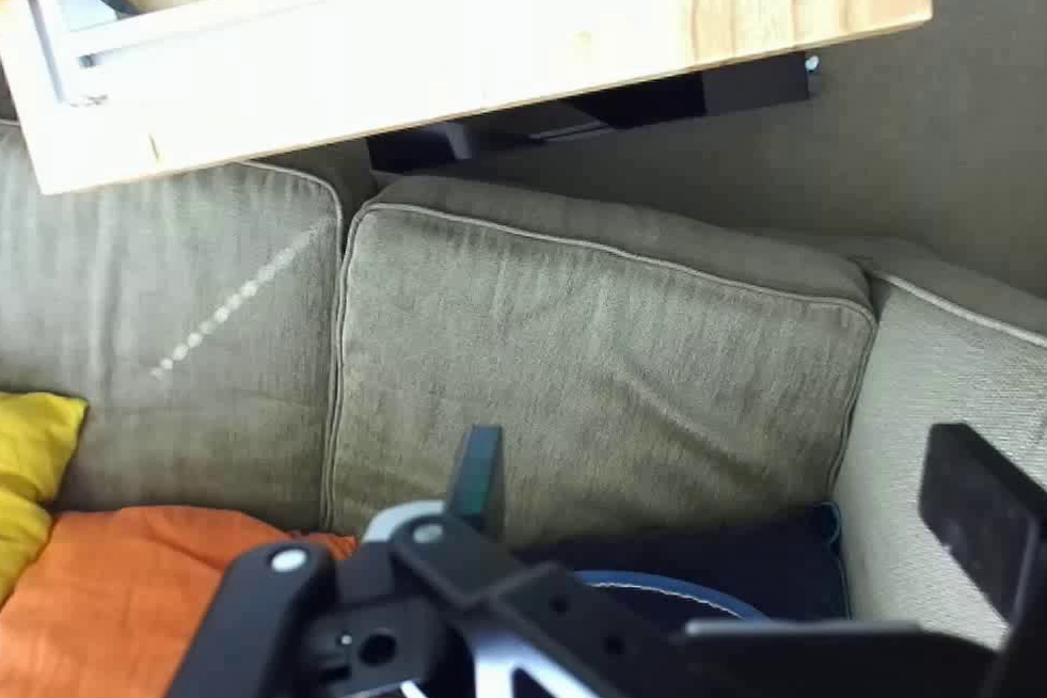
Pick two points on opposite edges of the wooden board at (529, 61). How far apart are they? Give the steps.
Real size ≈ 58.4 cm
Edge pixels: (14, 98), (854, 39)
Size in pixels = sqrt((854 - 14)^2 + (98 - 39)^2) = 842 px
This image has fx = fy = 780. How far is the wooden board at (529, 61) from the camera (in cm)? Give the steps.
Distance = focal length * real size / size in pixels = 780 * 58.4 / 842 = 54.1 cm
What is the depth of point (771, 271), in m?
0.782
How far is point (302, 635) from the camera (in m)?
0.096
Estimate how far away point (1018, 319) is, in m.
0.622
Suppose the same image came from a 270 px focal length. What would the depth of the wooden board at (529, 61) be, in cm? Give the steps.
Distance = focal length * real size / size in pixels = 270 * 58.4 / 842 = 18.7 cm
